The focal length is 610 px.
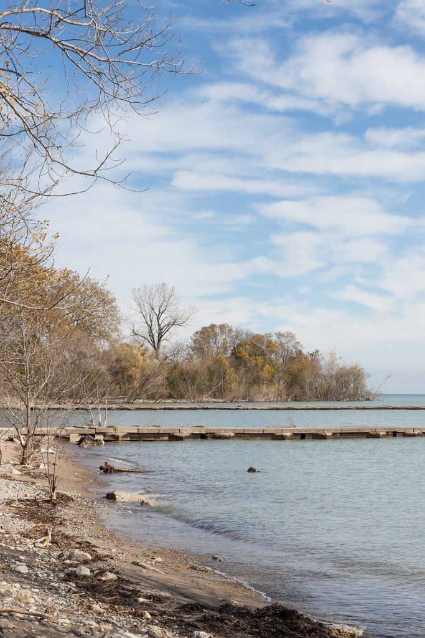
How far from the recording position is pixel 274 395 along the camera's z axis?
7844 cm

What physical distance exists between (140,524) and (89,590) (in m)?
6.36

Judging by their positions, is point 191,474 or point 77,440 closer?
point 191,474

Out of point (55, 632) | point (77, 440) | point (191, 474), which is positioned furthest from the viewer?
point (77, 440)

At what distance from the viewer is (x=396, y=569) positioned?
376 inches

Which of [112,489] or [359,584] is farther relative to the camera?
[112,489]

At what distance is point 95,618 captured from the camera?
4836mm

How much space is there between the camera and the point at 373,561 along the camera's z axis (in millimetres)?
9961

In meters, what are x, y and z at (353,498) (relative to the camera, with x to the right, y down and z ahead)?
(3.81, 4.87, 16.42)

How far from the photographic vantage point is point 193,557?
966 centimetres

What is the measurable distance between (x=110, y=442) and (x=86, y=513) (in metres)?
18.5

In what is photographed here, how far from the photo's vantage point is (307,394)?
79.6 m

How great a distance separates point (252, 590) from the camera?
8.04 m

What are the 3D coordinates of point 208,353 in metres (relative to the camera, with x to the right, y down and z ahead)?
(-0.56, 4.44, 77.88)

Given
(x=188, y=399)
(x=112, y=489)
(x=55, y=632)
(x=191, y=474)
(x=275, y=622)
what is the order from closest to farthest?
(x=55, y=632)
(x=275, y=622)
(x=112, y=489)
(x=191, y=474)
(x=188, y=399)

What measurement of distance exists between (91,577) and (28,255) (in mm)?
4230

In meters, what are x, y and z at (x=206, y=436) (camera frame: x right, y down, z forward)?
(-0.33, 6.13, 31.66)

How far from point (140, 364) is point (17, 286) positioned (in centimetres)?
5269

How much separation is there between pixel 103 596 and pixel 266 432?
1088 inches

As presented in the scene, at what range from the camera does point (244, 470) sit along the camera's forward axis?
21109 millimetres

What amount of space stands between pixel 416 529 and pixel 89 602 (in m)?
9.28

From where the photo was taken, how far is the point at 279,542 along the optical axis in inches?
436

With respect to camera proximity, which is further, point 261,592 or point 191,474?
point 191,474
